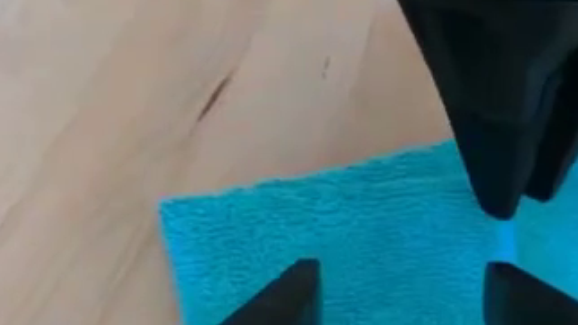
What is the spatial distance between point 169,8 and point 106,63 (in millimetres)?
41

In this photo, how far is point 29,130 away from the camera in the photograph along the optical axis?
8.48 inches

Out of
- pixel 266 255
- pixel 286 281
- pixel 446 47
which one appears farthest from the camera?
pixel 266 255

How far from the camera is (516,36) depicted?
150mm

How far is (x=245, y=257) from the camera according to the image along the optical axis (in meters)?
0.20

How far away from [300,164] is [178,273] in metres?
0.07

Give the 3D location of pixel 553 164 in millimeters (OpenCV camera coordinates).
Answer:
(89, 1, 189)

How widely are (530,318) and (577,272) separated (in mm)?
164

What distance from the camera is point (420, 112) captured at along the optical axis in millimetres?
255

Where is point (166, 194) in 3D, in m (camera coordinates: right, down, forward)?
(-0.043, 0.012, 0.211)

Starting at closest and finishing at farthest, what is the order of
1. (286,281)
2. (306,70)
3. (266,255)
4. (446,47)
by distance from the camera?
(286,281), (446,47), (266,255), (306,70)

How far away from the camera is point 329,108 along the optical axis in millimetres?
246

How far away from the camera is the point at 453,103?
0.579 feet

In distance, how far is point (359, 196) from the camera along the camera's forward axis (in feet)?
0.72

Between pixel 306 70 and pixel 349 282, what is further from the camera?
pixel 306 70

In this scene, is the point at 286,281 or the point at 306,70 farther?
the point at 306,70

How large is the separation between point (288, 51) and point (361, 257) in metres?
0.10

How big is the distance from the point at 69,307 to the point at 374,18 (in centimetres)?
18.6

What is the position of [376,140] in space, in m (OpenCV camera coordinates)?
(0.037, -0.009, 0.242)

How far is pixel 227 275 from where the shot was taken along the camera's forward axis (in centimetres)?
19.6

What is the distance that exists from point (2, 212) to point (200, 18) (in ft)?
0.38

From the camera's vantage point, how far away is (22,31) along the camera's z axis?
0.782 feet
